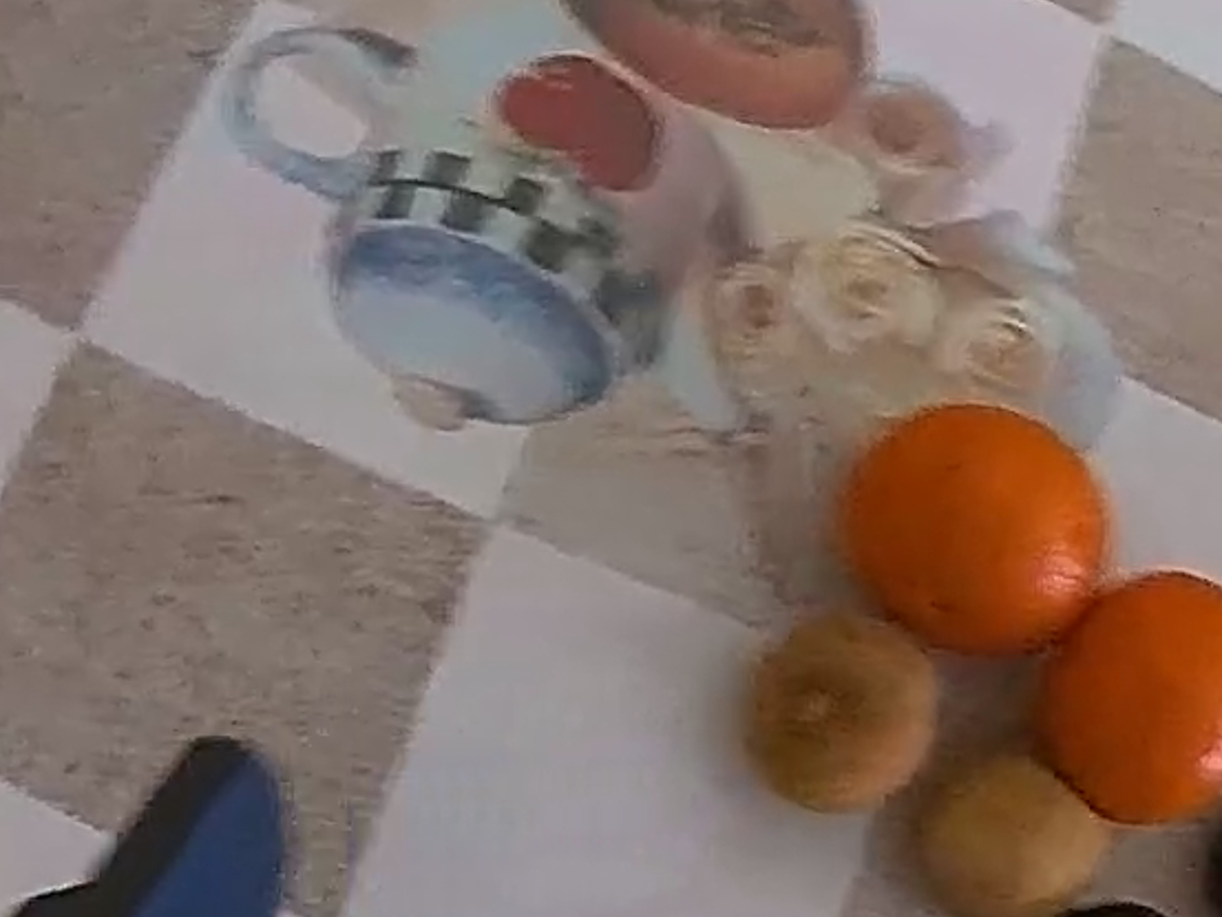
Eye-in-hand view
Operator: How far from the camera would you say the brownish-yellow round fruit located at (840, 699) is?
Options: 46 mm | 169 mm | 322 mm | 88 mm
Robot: 169 mm
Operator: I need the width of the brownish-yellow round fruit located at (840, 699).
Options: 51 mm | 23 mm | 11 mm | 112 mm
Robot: 23 mm
